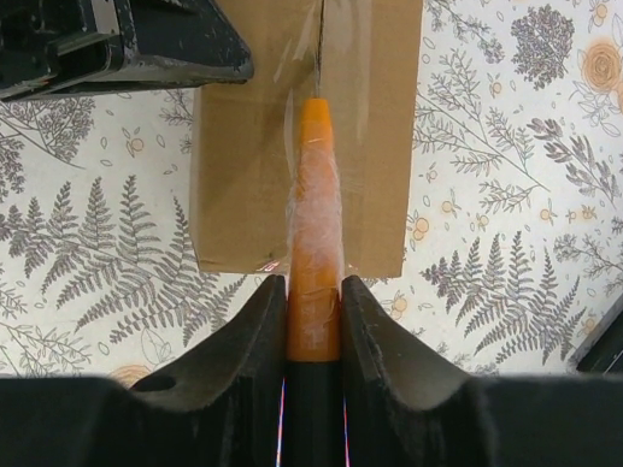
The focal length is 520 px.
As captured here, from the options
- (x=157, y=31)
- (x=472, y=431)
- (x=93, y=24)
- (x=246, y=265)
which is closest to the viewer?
(x=472, y=431)

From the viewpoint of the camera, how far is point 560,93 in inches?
15.81

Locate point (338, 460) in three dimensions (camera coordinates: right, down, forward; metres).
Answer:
(0.005, 0.046, 0.106)

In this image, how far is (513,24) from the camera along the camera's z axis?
1.257 feet

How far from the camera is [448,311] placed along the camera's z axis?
396 mm

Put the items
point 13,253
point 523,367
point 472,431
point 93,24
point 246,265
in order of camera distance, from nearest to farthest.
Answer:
point 472,431, point 93,24, point 246,265, point 13,253, point 523,367

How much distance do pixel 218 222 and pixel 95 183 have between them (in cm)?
13.3

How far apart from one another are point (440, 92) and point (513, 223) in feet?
0.387

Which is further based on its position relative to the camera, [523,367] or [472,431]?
[523,367]

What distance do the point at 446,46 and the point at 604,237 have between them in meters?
0.210

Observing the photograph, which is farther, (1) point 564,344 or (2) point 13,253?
(1) point 564,344

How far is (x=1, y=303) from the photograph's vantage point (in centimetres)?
31.0

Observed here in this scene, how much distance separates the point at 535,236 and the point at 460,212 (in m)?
0.072

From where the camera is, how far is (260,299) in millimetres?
121

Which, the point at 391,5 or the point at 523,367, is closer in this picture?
the point at 391,5

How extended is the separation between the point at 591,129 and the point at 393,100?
10.19 inches

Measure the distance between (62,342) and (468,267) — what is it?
0.936 feet

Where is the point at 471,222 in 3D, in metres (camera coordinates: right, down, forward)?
(0.121, -0.009, 0.392)

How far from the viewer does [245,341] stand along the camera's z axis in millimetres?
94

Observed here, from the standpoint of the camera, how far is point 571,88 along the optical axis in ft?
1.325

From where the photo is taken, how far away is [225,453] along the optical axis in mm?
50

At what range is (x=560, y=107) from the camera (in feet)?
1.322

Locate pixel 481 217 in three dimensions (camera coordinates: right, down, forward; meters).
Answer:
(0.129, -0.012, 0.394)
